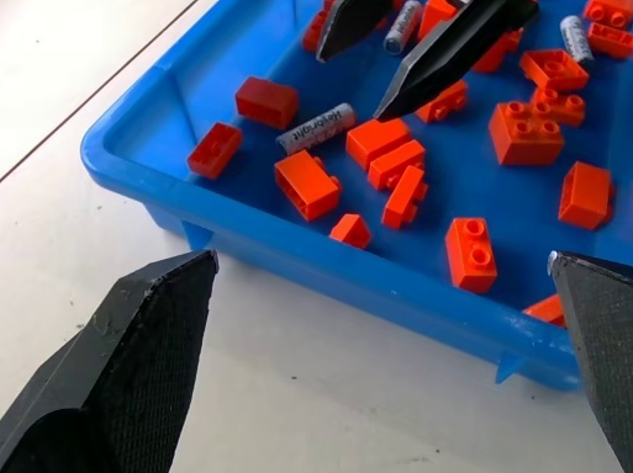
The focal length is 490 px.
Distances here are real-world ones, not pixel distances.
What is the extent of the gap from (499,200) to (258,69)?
154mm

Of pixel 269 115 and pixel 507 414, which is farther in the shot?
pixel 269 115

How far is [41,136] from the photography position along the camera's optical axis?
27.4cm

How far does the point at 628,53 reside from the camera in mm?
304

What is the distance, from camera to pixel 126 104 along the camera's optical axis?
0.20 m

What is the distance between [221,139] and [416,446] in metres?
0.17

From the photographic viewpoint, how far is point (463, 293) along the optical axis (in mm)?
165

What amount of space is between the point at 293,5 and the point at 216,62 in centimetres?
8.3

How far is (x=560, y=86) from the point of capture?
11.09 inches

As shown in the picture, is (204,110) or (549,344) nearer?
(549,344)

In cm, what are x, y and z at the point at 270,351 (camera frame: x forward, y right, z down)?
(21.2, -2.0, 5.0)

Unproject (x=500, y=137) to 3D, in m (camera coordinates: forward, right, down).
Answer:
(0.261, 0.100, -0.054)

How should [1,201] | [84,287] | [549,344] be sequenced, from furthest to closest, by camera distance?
[1,201]
[84,287]
[549,344]

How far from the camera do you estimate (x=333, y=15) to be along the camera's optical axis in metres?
0.25

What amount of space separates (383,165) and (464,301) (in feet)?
0.32

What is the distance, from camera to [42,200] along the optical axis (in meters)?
0.25

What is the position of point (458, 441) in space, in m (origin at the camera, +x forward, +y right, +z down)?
(0.190, 0.056, 0.081)

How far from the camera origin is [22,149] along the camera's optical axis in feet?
0.89

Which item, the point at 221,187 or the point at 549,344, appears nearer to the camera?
the point at 549,344

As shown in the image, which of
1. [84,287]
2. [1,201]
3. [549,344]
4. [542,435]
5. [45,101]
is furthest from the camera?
[45,101]

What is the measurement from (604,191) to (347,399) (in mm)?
162

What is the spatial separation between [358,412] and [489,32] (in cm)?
17.2

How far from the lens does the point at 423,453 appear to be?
18.8cm
